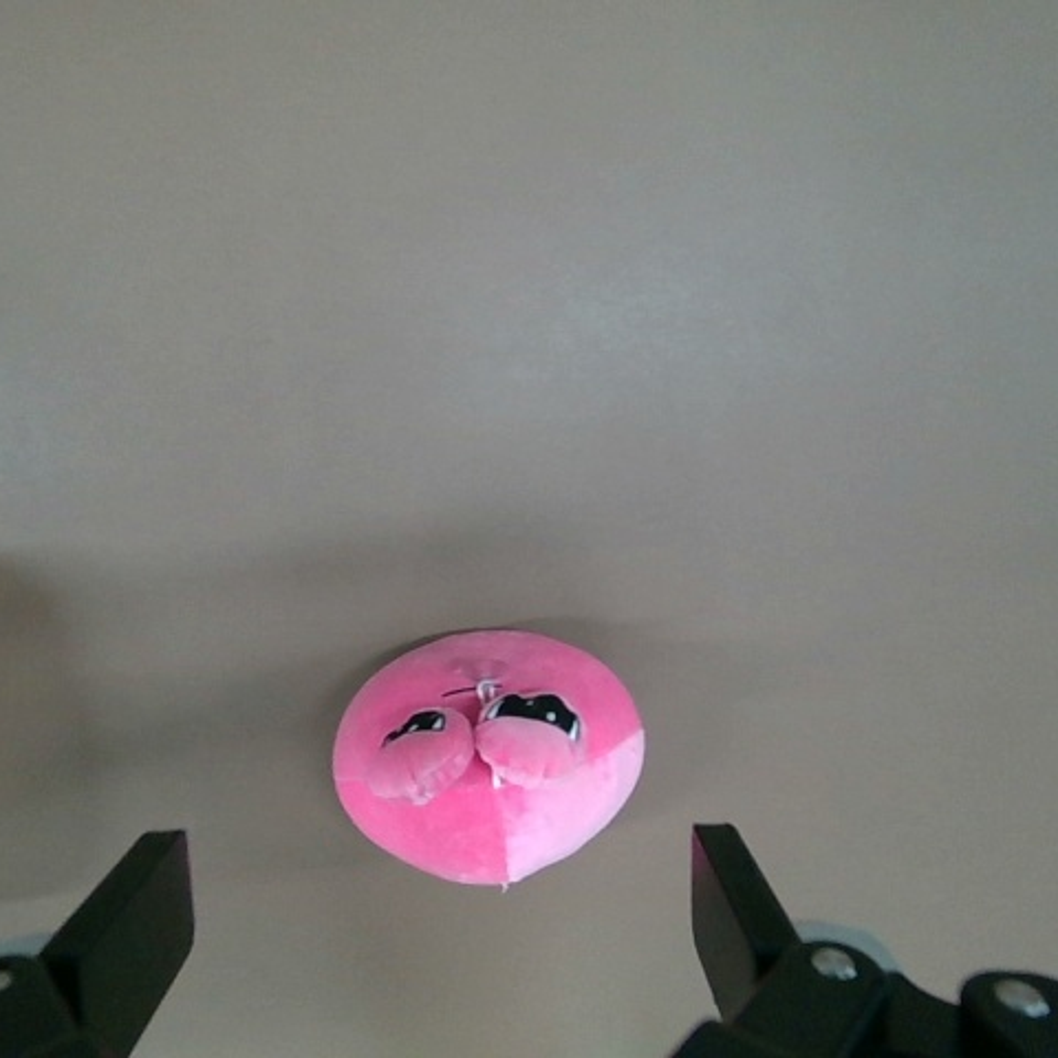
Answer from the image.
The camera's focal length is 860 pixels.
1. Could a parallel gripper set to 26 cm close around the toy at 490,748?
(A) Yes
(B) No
A
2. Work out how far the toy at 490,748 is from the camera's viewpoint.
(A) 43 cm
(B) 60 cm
A
